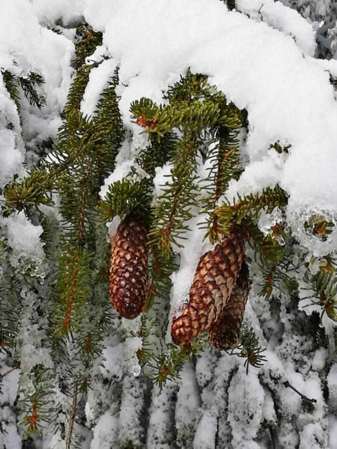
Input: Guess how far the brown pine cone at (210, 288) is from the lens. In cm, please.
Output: 57.2
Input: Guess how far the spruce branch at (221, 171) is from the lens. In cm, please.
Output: 58.2
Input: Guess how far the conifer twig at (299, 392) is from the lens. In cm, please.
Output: 86.2
